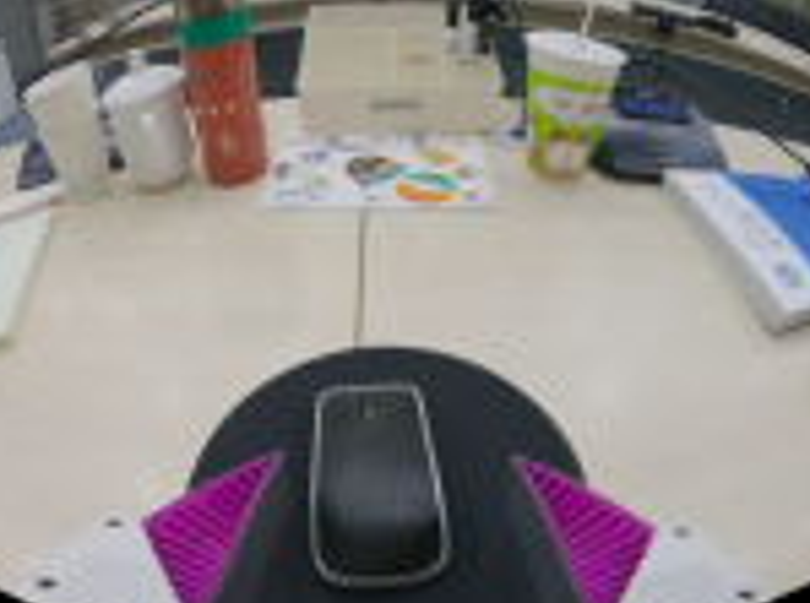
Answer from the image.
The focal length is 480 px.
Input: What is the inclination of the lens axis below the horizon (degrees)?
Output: 47
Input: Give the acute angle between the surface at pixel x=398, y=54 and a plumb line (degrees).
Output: 59
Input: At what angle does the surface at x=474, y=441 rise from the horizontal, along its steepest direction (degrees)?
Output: 1
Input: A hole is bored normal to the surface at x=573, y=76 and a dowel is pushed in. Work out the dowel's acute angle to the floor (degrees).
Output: 0
